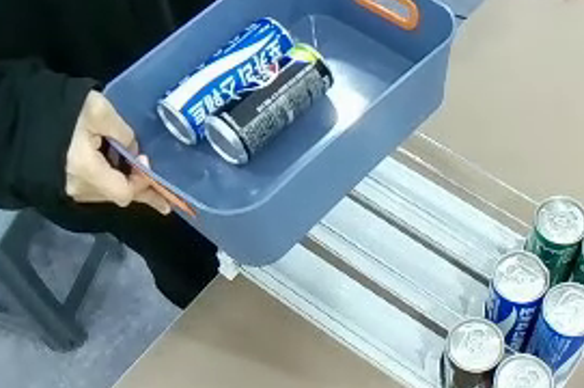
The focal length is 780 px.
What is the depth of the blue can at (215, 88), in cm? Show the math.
Real span ≈ 13.9 cm
Edge pixels: (168, 129), (286, 29)
Span in the image = √((286 - 168)² + (129 - 29)²) = 155 px
Distance = focal length · real span / span in the image = 780 · 13.9 / 155 = 69.9 cm
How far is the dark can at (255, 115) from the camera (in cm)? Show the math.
Real span ≈ 12.0 cm
Edge pixels: (215, 151), (321, 59)
Span in the image = √((321 - 215)² + (151 - 59)²) = 140 px
Distance = focal length · real span / span in the image = 780 · 12.0 / 140 = 66.9 cm
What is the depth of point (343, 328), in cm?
81.2
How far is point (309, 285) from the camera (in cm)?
83.8
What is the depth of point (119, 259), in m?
1.872
